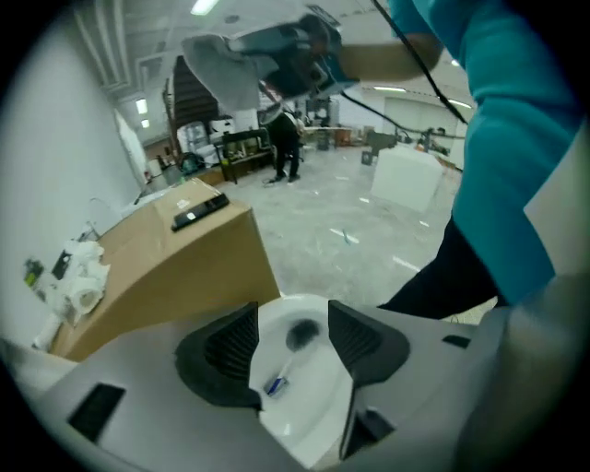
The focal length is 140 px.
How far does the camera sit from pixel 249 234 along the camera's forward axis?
0.317 meters

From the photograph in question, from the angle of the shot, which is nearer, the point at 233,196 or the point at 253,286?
the point at 253,286

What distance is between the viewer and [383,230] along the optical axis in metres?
1.145

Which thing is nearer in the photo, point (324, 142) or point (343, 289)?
point (343, 289)

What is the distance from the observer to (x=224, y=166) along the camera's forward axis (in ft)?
7.773

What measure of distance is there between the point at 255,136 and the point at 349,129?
2.227m

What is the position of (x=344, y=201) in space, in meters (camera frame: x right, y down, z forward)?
(0.569, -0.397, 1.541)

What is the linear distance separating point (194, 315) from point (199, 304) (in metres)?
0.041

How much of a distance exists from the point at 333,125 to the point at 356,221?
303.2 cm

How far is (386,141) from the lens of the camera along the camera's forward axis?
217.0 cm

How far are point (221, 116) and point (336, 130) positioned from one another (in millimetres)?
2758

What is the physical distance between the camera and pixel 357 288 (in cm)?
79.4

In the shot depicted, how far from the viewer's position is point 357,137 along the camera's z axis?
108.16 inches

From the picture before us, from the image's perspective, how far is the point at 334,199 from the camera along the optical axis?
158.9cm

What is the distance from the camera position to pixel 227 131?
2613 millimetres

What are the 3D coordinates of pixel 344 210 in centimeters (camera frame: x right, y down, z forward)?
(51.4, -26.3, 140.2)

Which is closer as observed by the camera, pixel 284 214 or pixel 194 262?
pixel 194 262
